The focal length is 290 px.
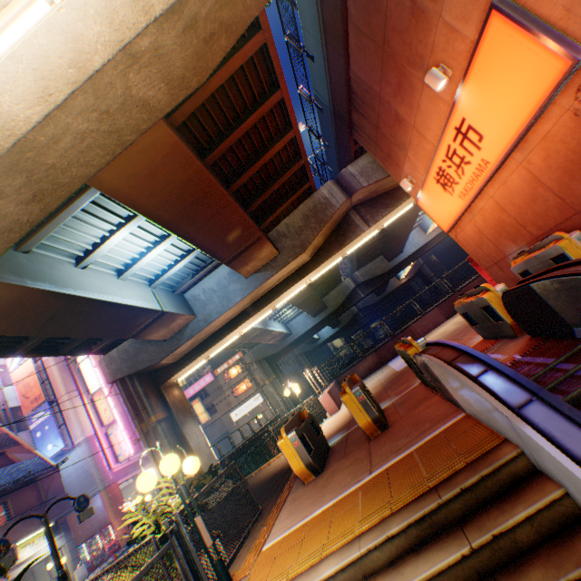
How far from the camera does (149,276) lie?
12602mm

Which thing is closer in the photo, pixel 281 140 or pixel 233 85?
pixel 233 85

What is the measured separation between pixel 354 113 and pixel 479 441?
446 inches

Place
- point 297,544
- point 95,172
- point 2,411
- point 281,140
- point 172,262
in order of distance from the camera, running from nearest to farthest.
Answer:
point 297,544 < point 95,172 < point 281,140 < point 172,262 < point 2,411

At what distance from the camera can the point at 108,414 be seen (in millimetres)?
27047

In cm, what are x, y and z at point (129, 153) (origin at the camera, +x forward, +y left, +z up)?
(623, 346, 293)

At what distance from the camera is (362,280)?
3522 centimetres

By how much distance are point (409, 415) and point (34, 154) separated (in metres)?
8.05

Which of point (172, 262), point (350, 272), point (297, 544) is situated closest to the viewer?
point (297, 544)

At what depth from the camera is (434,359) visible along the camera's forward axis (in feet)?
13.0

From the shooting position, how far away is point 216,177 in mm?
9844

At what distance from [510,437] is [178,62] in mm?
6730

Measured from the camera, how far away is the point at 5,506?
1878 cm

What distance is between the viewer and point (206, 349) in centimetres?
1614

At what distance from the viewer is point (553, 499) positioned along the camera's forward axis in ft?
8.23

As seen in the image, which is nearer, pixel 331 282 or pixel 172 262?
pixel 172 262

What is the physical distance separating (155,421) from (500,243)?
16.9 meters

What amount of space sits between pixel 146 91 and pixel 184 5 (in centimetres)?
130

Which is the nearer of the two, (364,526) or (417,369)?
(364,526)

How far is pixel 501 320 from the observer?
607 centimetres

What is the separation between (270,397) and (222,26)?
47798 mm

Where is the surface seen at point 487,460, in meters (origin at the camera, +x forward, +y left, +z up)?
(3.03, -2.05, -1.78)

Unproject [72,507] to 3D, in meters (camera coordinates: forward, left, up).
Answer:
(20.30, 15.25, -15.13)
